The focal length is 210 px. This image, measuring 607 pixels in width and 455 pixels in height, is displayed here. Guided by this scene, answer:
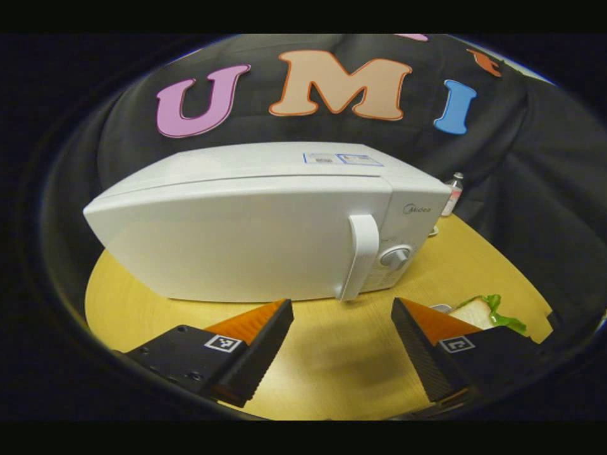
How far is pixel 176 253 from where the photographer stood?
0.20 m

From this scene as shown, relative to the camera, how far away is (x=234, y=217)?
0.17 meters

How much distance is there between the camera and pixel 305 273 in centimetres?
24.4

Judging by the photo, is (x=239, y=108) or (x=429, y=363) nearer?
(x=429, y=363)

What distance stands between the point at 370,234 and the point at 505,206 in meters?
0.75

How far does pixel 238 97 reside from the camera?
1.266ft

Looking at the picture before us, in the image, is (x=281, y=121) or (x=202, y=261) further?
(x=281, y=121)

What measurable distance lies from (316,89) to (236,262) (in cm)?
46.1

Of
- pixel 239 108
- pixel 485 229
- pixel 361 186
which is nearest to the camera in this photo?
pixel 361 186

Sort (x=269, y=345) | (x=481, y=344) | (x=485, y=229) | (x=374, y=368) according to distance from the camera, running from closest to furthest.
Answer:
(x=481, y=344) < (x=269, y=345) < (x=374, y=368) < (x=485, y=229)

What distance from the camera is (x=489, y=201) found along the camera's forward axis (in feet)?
1.82

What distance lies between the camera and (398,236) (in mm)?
207

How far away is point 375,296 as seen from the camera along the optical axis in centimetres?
32.0

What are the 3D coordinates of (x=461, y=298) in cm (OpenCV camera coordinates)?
(29.9, 16.1, 28.1)

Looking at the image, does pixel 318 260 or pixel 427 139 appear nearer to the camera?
pixel 318 260

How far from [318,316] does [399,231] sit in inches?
7.79

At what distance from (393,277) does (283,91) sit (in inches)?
20.26

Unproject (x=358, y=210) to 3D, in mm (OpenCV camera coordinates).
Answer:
(50, -17, 177)

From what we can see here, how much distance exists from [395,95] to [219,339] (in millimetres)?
614

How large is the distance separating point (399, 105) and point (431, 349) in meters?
0.59

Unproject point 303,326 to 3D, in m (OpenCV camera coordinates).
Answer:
(-0.007, 0.172, 0.277)

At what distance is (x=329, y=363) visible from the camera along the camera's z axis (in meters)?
0.22

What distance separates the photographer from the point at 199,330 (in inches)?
3.20
